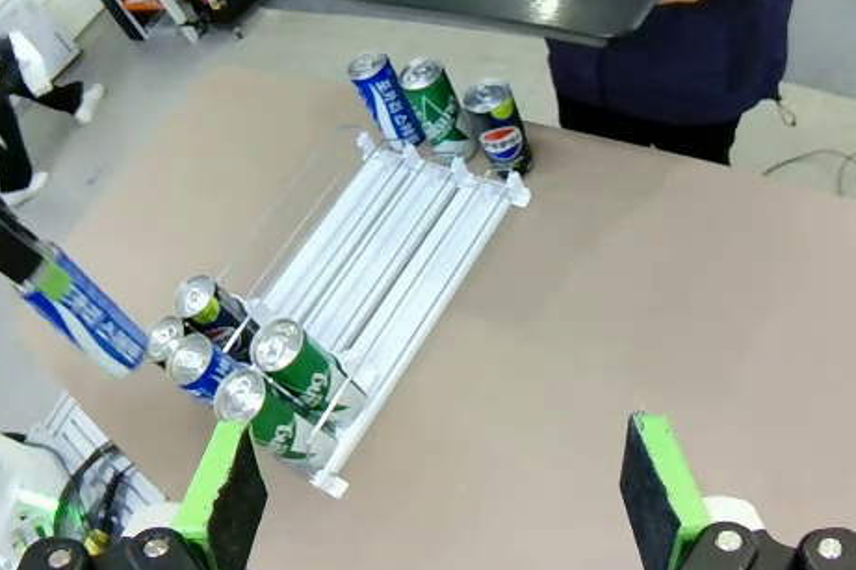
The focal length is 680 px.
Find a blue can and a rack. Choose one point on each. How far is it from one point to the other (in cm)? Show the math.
Blue can: pixel (374, 77), depth ≈ 75.9 cm
Rack: pixel (387, 229), depth ≈ 77.4 cm
Difference across the image ≈ 17.5 cm
Depth difference = 77.4 - 75.9 = 1.5 cm
Straight-line distance = sqrt(difference across the image^2 + depth difference^2) = sqrt(17.5^2 + 1.5^2) = 17.6 cm
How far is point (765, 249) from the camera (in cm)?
60.8
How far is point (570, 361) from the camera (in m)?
0.612
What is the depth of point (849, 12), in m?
1.914
